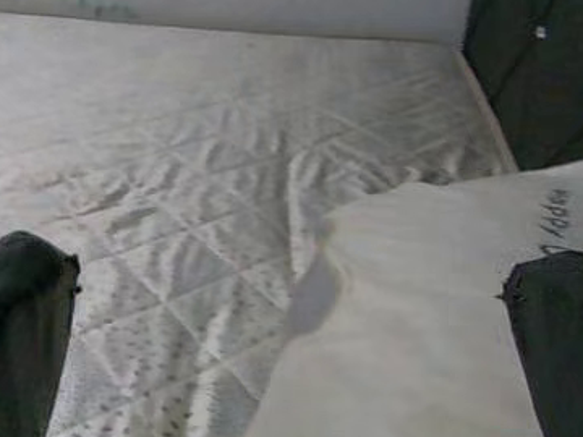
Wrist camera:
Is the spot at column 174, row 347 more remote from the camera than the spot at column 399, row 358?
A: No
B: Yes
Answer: B
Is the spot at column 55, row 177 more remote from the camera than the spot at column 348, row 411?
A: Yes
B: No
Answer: A
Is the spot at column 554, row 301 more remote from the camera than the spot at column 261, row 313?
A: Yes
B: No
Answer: B
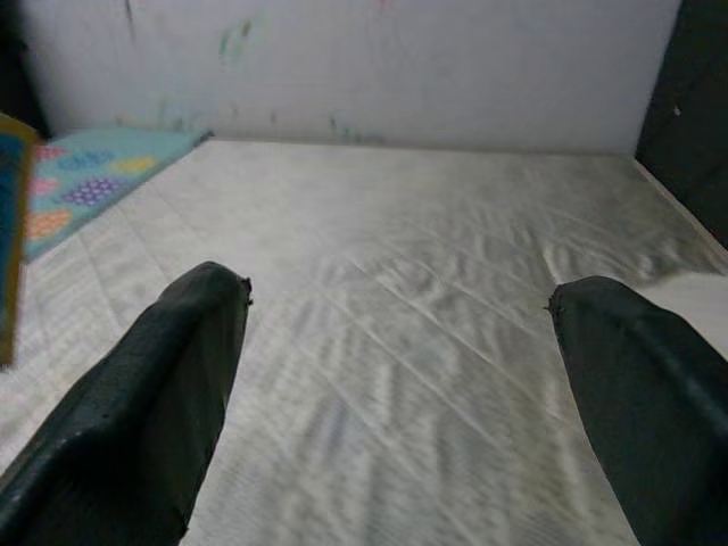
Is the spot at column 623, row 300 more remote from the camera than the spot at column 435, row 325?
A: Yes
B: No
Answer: B
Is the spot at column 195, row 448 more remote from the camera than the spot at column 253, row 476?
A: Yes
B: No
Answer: B
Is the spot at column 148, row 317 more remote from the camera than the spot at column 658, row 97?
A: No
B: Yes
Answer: A
